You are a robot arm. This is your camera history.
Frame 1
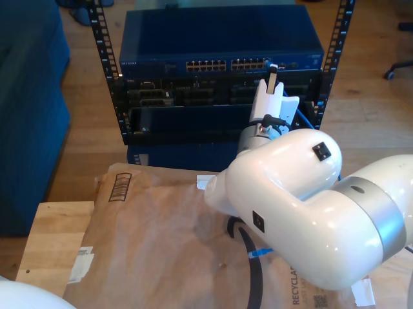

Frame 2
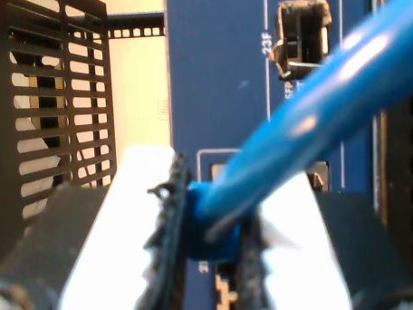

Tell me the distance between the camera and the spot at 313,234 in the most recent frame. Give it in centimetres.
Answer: The camera is separated from the spot at 313,234 in the most recent frame by 8.1 cm.
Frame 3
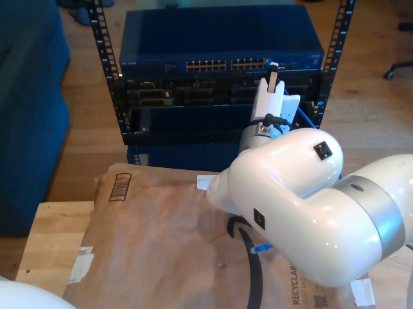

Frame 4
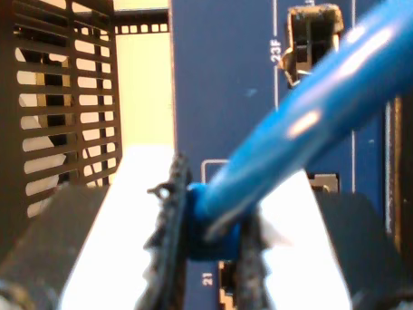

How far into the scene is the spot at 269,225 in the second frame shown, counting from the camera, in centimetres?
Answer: From where the picture was taken, the spot at 269,225 in the second frame shown is about 8.3 cm away.
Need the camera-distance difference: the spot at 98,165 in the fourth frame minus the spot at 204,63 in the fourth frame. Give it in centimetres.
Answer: With the spot at 204,63 in the fourth frame set to zero depth, the spot at 98,165 in the fourth frame sits at 40.8 cm.
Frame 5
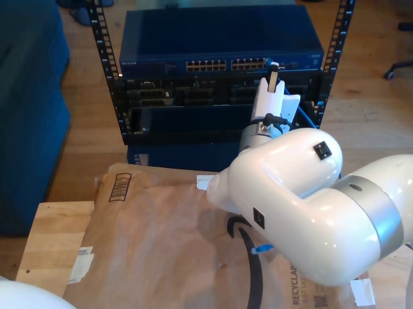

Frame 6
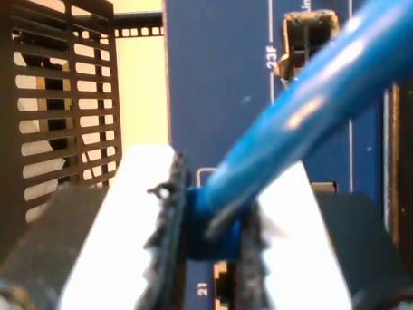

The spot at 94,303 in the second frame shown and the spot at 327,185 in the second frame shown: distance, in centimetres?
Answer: Going straight from the spot at 94,303 in the second frame shown to the spot at 327,185 in the second frame shown covers 7.9 cm.
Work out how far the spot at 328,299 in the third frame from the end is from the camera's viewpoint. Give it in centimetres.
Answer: The distance from the camera to the spot at 328,299 in the third frame from the end is 6.6 cm.
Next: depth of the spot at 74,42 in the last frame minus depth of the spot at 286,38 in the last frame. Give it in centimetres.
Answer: The front-to-back separation from the spot at 286,38 in the last frame back to the spot at 74,42 in the last frame is 36.2 cm.
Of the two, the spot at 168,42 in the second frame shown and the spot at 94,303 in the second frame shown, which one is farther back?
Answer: Comparing how far the spot at 168,42 in the second frame shown and the spot at 94,303 in the second frame shown are from the camera, the farther is the spot at 168,42 in the second frame shown.
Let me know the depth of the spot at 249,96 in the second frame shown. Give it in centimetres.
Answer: The spot at 249,96 in the second frame shown sits 13.0 cm from the camera.
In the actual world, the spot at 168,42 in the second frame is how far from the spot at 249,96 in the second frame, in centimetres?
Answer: Taking depth into account, the spot at 168,42 in the second frame and the spot at 249,96 in the second frame are 2.3 cm apart.
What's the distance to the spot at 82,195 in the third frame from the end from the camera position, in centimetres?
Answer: The distance from the camera to the spot at 82,195 in the third frame from the end is 9.2 cm.
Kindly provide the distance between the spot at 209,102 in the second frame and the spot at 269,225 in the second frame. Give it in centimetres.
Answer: The spot at 209,102 in the second frame and the spot at 269,225 in the second frame are 5.3 cm apart.
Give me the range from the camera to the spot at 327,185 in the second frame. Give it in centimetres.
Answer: The spot at 327,185 in the second frame lies at roughly 13.2 cm from the camera.
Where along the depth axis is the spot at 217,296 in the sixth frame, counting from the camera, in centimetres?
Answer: Looking through the camera, the spot at 217,296 in the sixth frame is about 12.8 cm away.
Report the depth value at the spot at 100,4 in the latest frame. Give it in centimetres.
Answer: Seen from the camera, the spot at 100,4 in the latest frame lies at a depth of 54.2 cm.
